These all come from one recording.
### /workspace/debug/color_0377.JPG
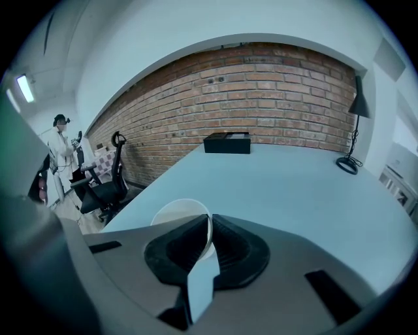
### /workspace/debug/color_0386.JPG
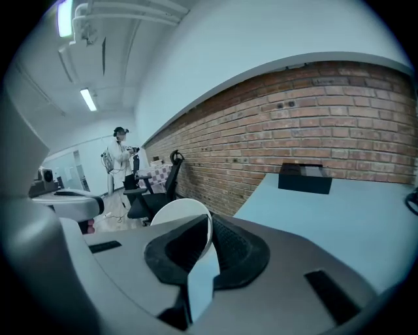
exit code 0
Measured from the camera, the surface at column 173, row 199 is 1151 mm away.
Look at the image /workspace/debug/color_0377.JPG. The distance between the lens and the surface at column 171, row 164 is 1013 mm.
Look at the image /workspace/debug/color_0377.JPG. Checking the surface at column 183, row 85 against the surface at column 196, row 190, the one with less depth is the surface at column 196, row 190.
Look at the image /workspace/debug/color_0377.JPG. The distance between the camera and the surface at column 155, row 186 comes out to 341 mm.
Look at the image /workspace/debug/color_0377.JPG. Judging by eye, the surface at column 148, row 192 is 311 mm from the camera.
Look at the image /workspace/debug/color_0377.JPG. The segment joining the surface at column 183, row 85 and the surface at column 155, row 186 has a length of 724 mm.
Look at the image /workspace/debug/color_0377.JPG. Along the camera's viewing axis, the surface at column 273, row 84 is 429 mm out.
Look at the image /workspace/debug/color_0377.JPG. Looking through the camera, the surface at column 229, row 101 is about 571 mm away.
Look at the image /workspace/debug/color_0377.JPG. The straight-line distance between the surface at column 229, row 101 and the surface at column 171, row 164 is 814 mm.
